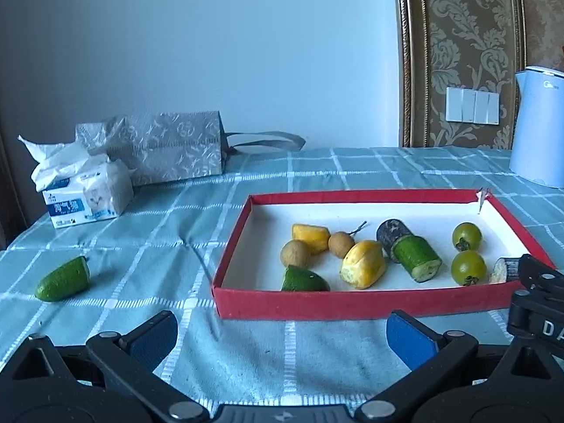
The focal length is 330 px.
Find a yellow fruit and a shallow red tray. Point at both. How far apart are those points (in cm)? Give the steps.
Yellow fruit: pixel (363, 263), depth: about 27.6 cm
Shallow red tray: pixel (357, 303), depth: about 24.1 cm
Gap across the image: about 3.0 cm
Depth gap = 27.6 - 24.1 = 3.5 cm
Total distance = sqrt(gap across the image^2 + depth gap^2) = sqrt(3.0^2 + 3.5^2) = 4.6 cm
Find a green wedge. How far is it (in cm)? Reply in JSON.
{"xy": [304, 279], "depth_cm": 26.0}
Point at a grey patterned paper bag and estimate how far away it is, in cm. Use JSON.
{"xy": [172, 154], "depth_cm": 55.3}
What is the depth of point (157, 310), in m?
0.273
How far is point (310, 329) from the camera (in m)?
0.252
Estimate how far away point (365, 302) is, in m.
0.239
